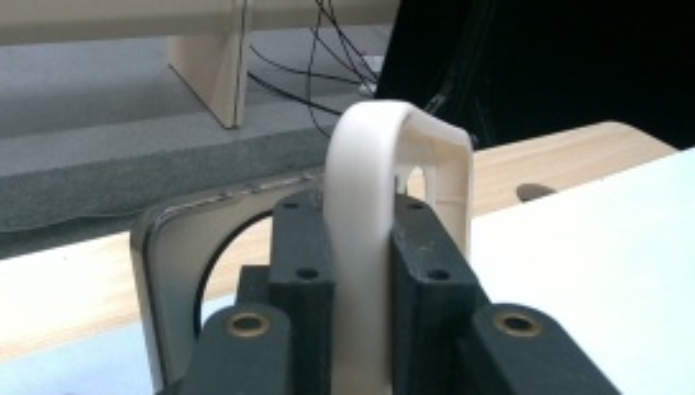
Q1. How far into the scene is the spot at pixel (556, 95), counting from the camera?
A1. 5 ft

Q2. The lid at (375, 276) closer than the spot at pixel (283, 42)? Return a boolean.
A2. true

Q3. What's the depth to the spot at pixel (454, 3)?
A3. 5 ft

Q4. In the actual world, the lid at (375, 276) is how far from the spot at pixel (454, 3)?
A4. 5 ft

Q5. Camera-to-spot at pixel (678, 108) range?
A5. 4 ft

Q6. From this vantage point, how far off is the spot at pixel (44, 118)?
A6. 5 ft

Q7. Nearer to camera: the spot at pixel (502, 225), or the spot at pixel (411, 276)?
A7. the spot at pixel (411, 276)

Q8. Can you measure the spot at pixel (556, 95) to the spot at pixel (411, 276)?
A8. 5 ft

